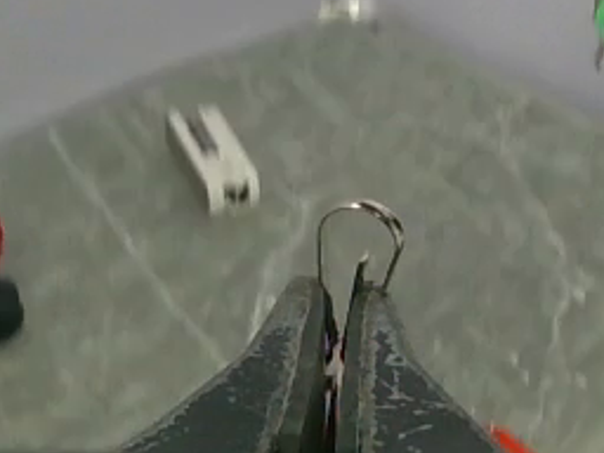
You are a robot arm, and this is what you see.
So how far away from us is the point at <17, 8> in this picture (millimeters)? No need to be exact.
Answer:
678 millimetres.
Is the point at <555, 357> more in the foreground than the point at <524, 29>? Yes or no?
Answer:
Yes.
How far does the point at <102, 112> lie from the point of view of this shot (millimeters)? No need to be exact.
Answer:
734 millimetres.
